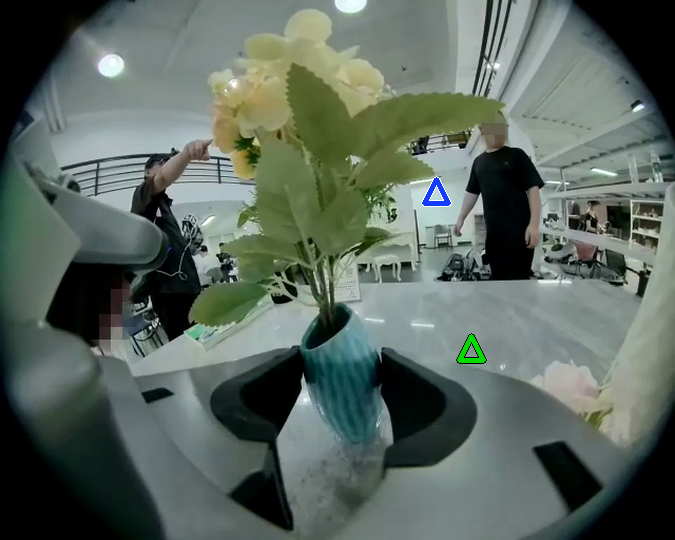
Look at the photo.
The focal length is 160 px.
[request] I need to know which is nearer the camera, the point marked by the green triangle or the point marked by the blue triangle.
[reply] point marked by the green triangle
